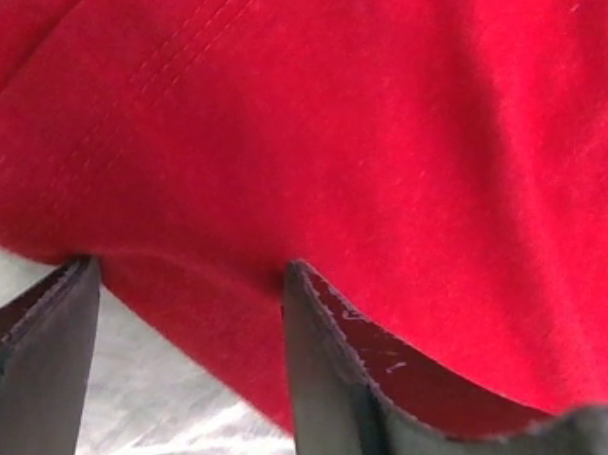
The distance from the camera to the red cloth @ <421, 35> is 14.8 cm.
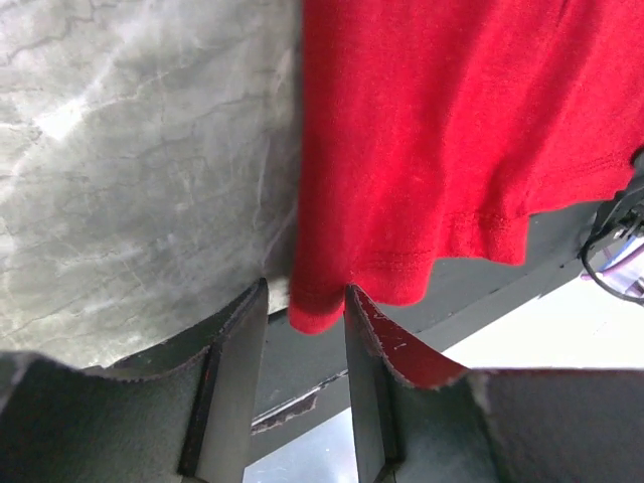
The distance from the camera to the red cloth @ <461, 118> is 14.1 cm.
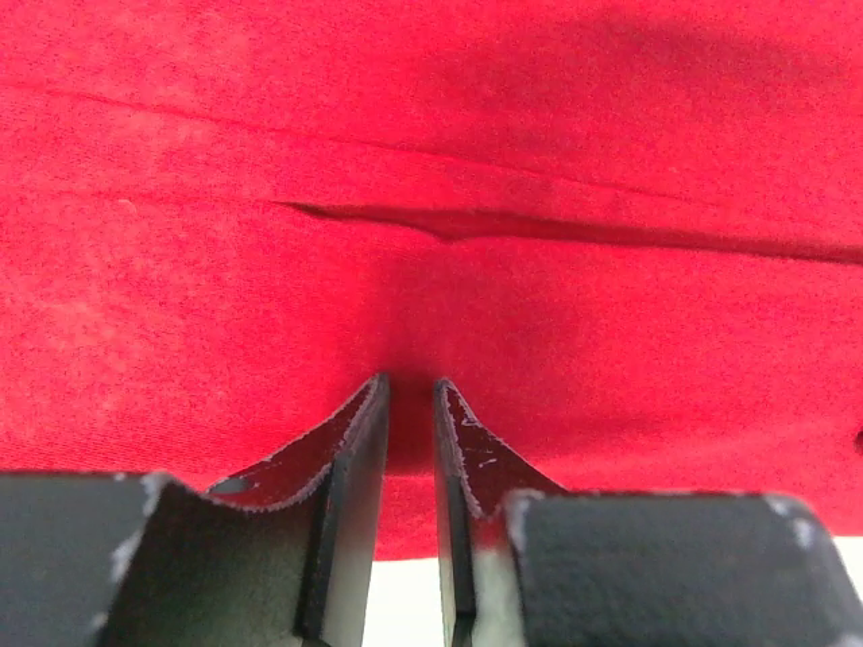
The distance from the camera to the red cloth @ <585, 212> is 13.5 cm.
